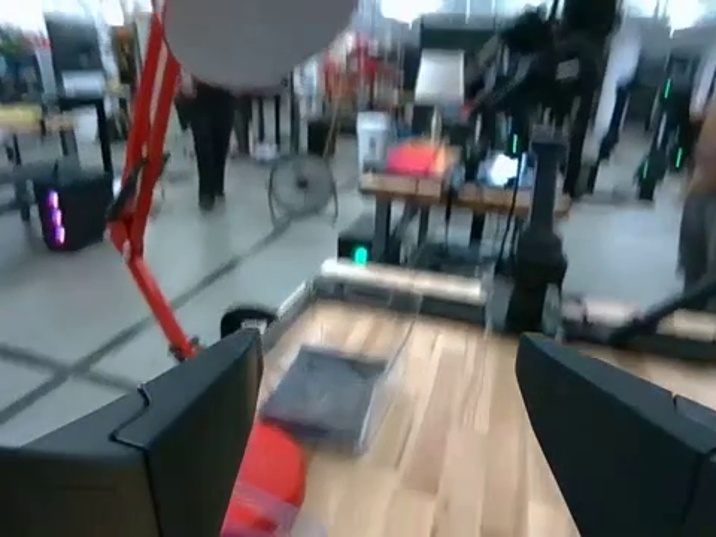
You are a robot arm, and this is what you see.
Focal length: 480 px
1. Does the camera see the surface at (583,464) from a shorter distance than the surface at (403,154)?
yes
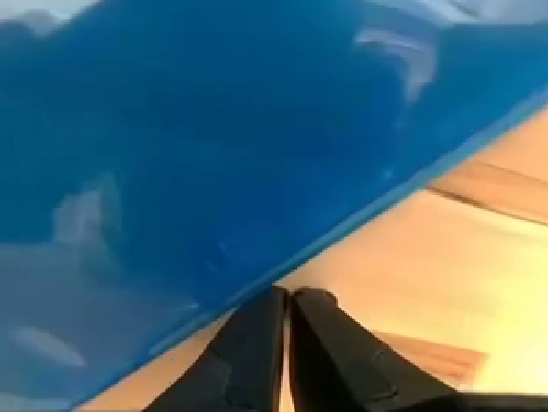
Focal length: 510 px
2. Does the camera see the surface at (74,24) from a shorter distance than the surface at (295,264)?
yes
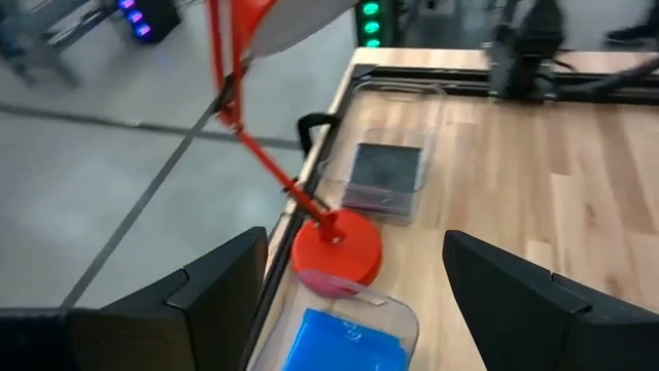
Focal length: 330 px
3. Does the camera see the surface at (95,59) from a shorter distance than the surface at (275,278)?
no
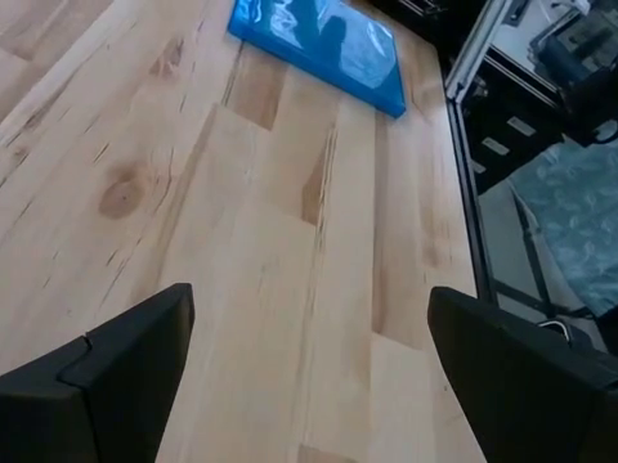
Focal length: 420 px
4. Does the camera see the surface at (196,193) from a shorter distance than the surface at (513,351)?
no
